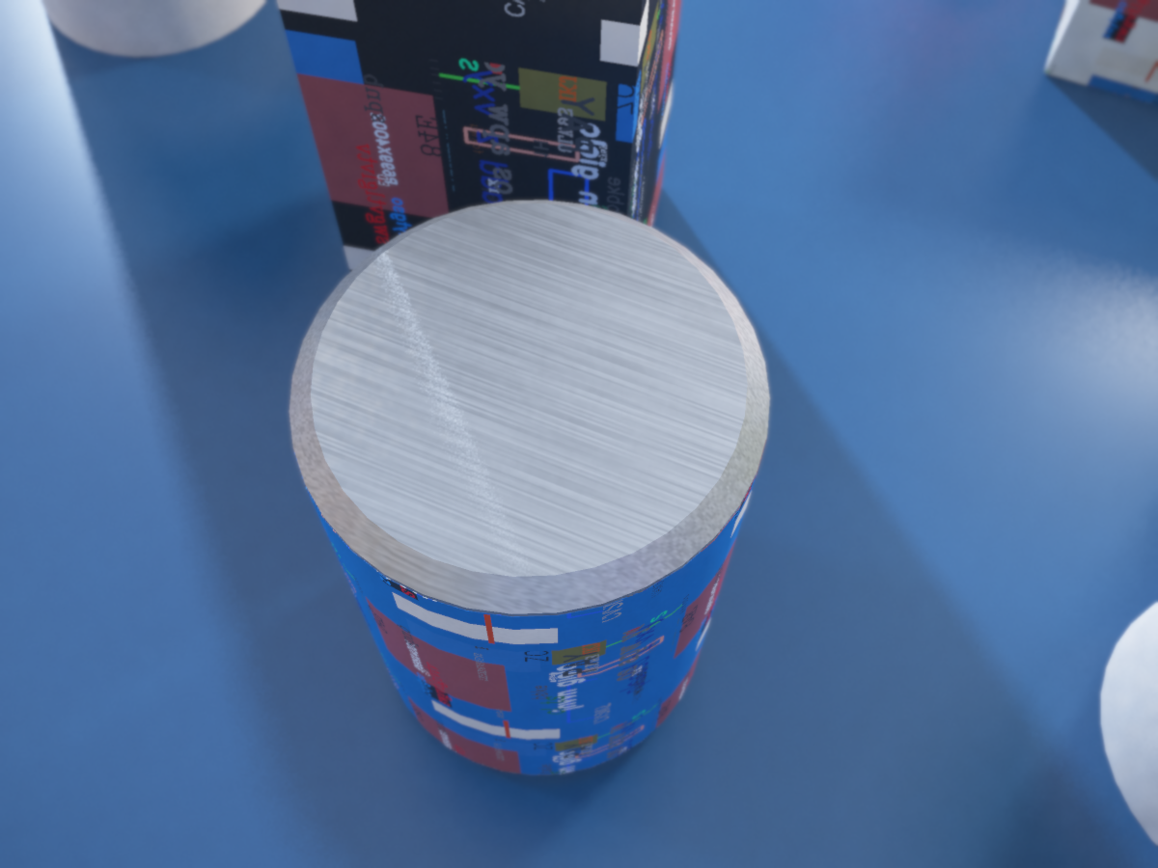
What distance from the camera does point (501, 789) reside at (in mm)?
255

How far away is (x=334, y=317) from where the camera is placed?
0.595ft

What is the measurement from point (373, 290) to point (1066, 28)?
0.26 metres

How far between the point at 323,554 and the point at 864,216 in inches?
6.95

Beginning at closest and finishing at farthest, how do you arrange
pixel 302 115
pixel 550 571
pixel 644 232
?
1. pixel 550 571
2. pixel 644 232
3. pixel 302 115

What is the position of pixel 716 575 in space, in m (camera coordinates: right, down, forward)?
(0.023, 0.023, 0.193)

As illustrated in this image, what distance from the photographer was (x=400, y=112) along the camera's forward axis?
0.753ft

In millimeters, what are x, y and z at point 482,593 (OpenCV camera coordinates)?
(-13, 22, 162)

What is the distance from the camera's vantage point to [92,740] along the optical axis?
25.9 centimetres

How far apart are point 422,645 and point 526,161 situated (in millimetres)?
101

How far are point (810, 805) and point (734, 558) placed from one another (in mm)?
59

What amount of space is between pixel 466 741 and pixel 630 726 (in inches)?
1.32

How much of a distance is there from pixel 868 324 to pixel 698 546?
0.17 m

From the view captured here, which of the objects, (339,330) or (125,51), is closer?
(339,330)

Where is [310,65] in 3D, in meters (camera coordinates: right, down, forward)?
(-0.051, -0.071, 0.223)

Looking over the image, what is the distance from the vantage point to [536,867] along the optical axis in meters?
0.25

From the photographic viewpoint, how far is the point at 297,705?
0.864 ft

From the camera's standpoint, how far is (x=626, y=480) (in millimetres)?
168

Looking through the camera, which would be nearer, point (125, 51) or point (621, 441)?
point (621, 441)

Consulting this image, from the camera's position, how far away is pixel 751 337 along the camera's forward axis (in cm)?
18.4

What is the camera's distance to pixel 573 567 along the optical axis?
0.16 meters

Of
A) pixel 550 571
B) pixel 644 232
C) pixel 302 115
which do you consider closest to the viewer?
pixel 550 571
